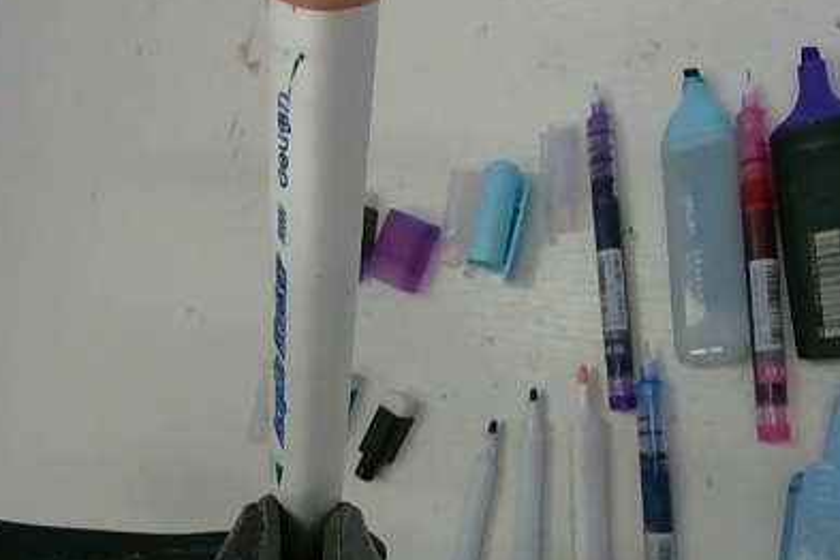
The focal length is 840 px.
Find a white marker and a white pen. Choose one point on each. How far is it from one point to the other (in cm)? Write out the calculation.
White marker: pixel (323, 1), depth ≈ 9.4 cm
White pen: pixel (533, 428), depth ≈ 31.8 cm
Difference in the image plane ≈ 10.1 cm
Depth difference = 31.8 − 9.4 = 22.4 cm
Total distance = √(difference in the image plane² + depth difference²) = √(10.1² + 22.4²) = 24.6 cm
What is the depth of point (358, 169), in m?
0.104
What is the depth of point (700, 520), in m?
0.282
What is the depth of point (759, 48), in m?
0.281
